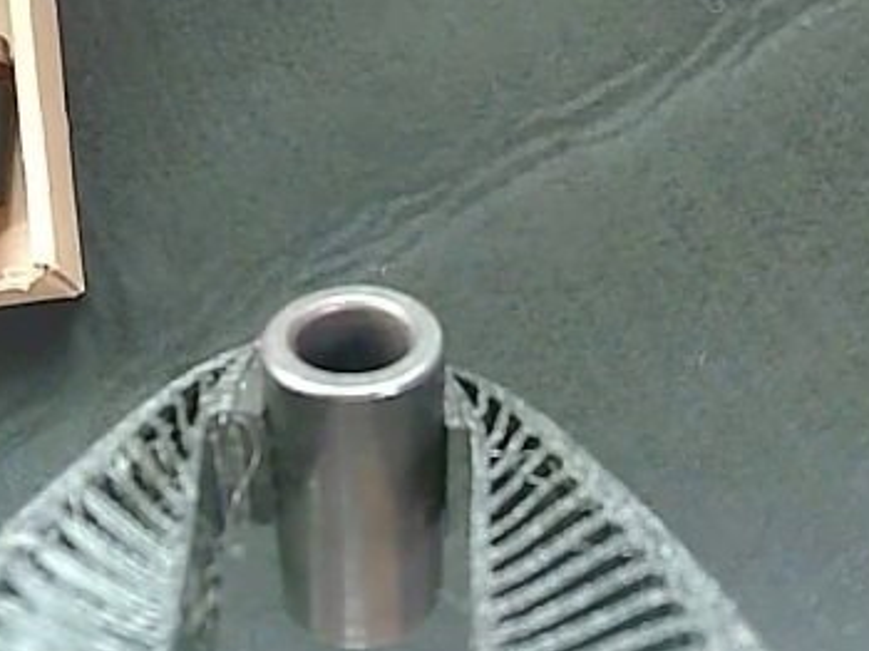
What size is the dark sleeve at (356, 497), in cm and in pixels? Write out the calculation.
True size ≈ 4.1 cm
Edges: (350, 286), (361, 646)
Size in the image = √((361 − 350)² + (646 − 286)²) = 360 px
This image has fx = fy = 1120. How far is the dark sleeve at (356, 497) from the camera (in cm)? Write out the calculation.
Distance from the camera = focal length × true size ÷ size in the image = 1120 × 4.1 ÷ 360 = 12.8 cm
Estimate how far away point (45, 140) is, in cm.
30.0
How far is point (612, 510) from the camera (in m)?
0.102
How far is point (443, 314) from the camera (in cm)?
32.4
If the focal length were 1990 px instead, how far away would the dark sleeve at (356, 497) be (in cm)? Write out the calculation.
Distance from the camera = focal length × true size ÷ size in the image = 1990 × 4.1 ÷ 360 = 22.7 cm
